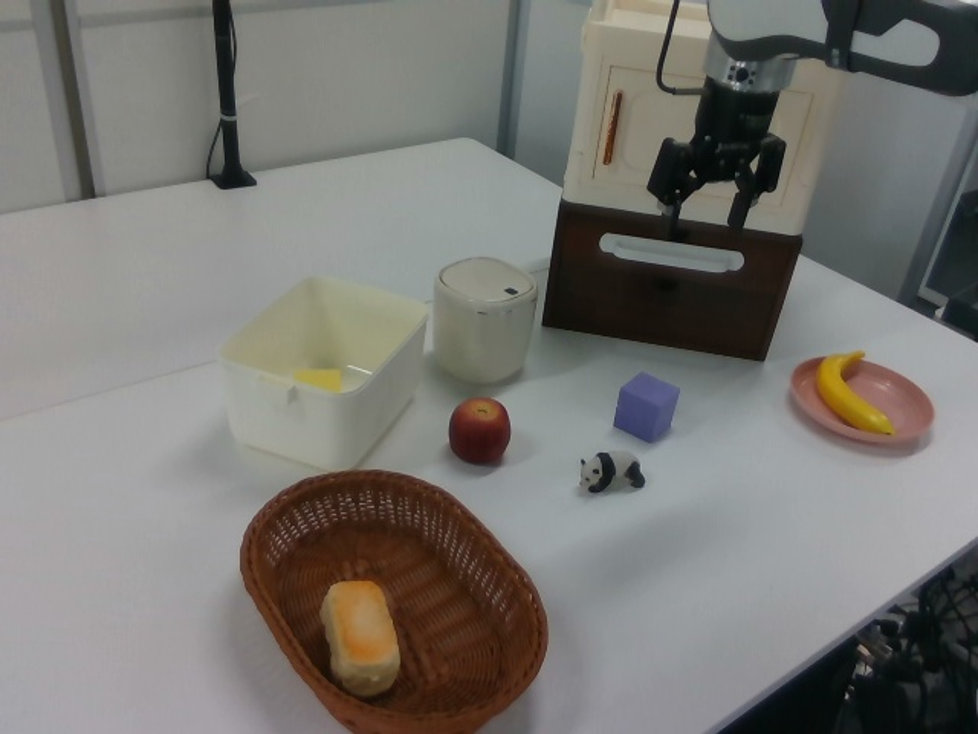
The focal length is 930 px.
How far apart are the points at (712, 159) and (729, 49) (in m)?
0.188
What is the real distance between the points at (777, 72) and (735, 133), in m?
0.068
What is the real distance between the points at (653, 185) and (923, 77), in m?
0.347
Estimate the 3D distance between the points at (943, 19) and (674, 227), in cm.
38.8
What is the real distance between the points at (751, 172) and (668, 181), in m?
0.099
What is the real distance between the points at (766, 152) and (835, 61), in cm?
29.0
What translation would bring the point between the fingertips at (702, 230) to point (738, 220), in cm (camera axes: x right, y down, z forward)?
4.2, -1.1, 0.7
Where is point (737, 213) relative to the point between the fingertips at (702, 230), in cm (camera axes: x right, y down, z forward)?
4.1, -2.0, 0.7
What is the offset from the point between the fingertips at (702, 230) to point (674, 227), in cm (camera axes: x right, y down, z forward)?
-3.7, 0.2, -3.3
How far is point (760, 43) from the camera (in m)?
0.749
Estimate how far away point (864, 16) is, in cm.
67.2
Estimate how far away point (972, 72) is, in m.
0.628
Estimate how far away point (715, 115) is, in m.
0.924
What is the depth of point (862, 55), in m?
0.682
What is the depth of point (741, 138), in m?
0.926
